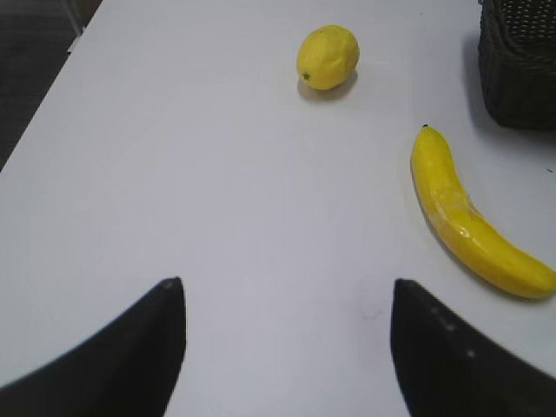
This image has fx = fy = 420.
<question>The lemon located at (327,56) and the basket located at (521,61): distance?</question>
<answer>18.2cm</answer>
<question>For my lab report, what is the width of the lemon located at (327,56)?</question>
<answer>7.3cm</answer>
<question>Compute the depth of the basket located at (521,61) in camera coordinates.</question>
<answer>39.8cm</answer>
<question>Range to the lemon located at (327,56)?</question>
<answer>44.8cm</answer>
